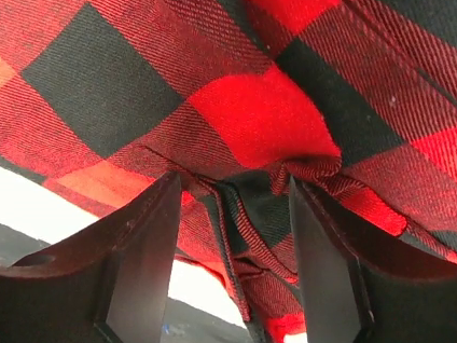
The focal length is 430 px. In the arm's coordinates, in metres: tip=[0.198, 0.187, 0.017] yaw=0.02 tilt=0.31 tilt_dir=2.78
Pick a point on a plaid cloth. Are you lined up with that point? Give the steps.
Plaid cloth: pixel (357, 29)
Going straight down, the gripper lands at: (234, 181)
Gap right in the image: about 0.030 m
Gap up in the image: about 0.064 m
Image right, in the arm's axes = (cos(yaw), sin(yaw)) = (cos(0.02), sin(0.02)) = (1.000, 0.020)
Image up, in the arm's axes = (-sin(yaw), cos(yaw)) = (-0.020, 1.000)
Move = gap right * image right + gap up * image up = 0.030 * (1.000, 0.020) + 0.064 * (-0.020, 1.000) = (0.029, 0.065) m
Goal = tip + move = (0.198, 0.187) + (0.029, 0.065) = (0.227, 0.252) m
Distance to move = sqrt(0.029^2 + 0.065^2) = 0.071 m
Lined up (within 0.02 m)? 0.071 >= 0.02, so no
